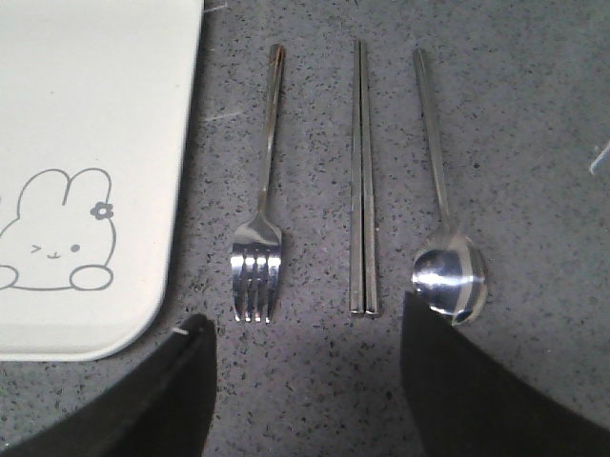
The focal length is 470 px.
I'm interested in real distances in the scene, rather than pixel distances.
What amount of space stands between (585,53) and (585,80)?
0.083ft

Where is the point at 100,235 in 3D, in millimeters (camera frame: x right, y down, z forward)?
(-104, 9, 243)

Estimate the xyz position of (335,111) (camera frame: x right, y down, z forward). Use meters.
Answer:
(0.021, -0.065, 0.287)

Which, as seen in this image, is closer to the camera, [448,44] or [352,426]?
[352,426]

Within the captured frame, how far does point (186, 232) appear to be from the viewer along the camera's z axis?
0.25 meters

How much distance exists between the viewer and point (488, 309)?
0.750ft

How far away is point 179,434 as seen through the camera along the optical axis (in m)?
0.09

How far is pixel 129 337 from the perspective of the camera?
0.680 feet

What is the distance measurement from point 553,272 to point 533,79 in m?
0.13

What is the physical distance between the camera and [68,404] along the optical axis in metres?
0.21

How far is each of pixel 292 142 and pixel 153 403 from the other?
21.4 centimetres

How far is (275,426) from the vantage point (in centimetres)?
20.3

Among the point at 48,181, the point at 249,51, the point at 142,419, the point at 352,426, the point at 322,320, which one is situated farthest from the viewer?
the point at 249,51

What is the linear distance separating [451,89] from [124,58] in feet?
0.69

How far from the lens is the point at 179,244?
243mm

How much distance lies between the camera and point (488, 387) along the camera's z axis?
0.256 feet

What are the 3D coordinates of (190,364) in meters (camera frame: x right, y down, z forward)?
(-0.022, 0.029, 0.093)

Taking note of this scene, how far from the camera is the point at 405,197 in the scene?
0.848ft

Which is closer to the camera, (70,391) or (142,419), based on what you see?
(142,419)

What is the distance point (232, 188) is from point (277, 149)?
0.120 ft

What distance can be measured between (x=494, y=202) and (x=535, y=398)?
0.651 ft

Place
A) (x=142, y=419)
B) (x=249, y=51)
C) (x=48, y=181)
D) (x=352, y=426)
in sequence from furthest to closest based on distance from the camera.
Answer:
(x=249, y=51), (x=48, y=181), (x=352, y=426), (x=142, y=419)

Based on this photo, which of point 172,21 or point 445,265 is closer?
point 445,265
